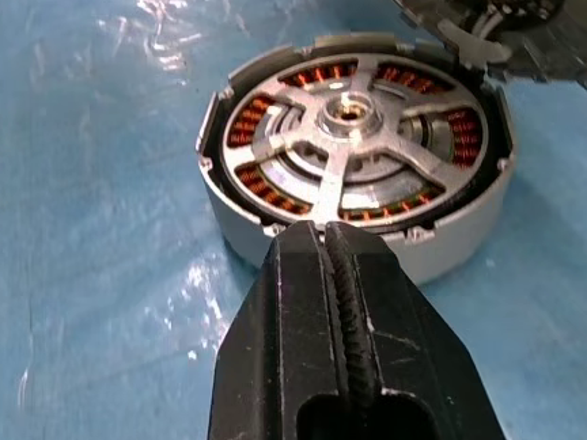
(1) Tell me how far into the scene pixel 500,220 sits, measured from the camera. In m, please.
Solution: 0.185 meters from the camera.
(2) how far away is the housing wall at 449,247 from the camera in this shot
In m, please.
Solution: Close to 0.149 meters.
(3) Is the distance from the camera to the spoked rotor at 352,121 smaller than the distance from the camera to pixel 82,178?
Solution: yes
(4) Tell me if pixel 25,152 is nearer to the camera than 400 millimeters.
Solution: yes
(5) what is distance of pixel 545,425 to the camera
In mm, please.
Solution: Pixel 545,425 sits about 143 millimeters away.
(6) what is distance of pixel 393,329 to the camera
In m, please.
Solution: About 0.069 meters.
